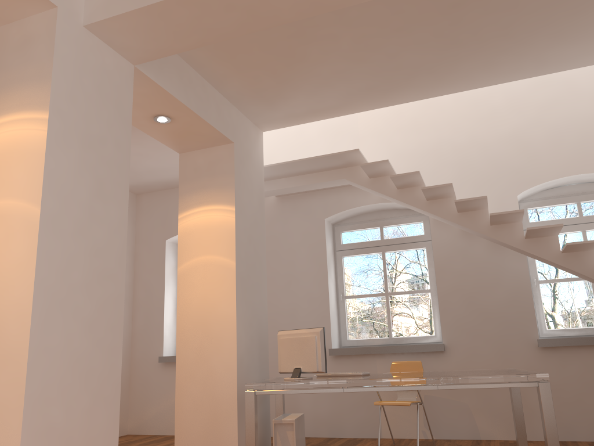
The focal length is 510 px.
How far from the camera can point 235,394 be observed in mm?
4481

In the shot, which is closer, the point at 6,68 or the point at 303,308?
the point at 6,68

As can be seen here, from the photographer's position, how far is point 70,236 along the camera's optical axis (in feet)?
9.51

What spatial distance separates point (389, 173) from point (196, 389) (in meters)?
2.99

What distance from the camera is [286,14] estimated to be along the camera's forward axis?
319 cm

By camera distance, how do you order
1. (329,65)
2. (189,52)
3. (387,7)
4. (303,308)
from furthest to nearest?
(303,308) → (329,65) → (189,52) → (387,7)

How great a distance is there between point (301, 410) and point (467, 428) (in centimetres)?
190

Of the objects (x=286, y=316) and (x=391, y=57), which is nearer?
(x=391, y=57)

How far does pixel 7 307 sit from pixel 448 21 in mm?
3578

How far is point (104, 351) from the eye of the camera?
120 inches

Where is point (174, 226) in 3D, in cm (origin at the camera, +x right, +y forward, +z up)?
(-177, 742, -5)

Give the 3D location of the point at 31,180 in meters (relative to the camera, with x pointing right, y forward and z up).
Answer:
(-1.45, 2.80, 0.23)

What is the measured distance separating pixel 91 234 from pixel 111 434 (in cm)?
117

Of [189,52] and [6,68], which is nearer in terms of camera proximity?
[6,68]

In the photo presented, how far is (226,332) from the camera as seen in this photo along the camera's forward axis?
15.2 ft

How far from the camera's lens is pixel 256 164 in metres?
5.50

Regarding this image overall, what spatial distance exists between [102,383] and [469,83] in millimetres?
4074

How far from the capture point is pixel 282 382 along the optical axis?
13.1 feet

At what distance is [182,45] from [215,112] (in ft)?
4.32

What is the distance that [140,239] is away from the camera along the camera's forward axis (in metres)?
7.59

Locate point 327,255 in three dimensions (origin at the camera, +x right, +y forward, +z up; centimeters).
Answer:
(39, 653, -41)

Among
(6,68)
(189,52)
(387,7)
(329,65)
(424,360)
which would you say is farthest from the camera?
(424,360)

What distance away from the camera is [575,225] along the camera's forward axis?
586 centimetres
